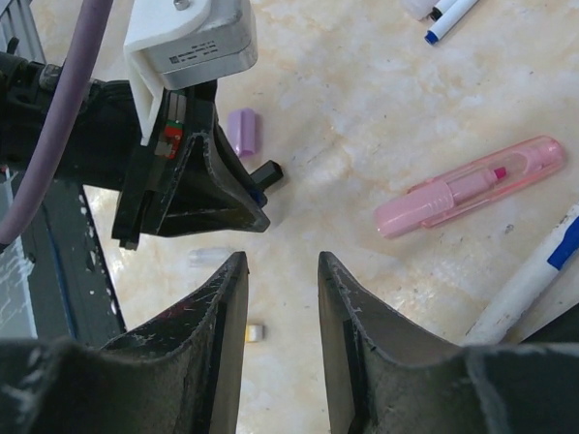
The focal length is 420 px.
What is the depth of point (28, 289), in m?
0.47
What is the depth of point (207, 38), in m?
0.15
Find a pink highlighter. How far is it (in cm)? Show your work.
Pixel: (521, 165)
Edge pixels: (376, 225), (562, 147)
Apparent size = √((562 − 376)² + (225 − 147)²) = 202 px
Actual size ≈ 10.9 cm
Distance = focal length × actual size ÷ apparent size = 420 × 10.9 ÷ 202 = 22.7 cm
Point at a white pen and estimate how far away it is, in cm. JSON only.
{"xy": [540, 268], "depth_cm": 20.9}
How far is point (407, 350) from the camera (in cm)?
7.0
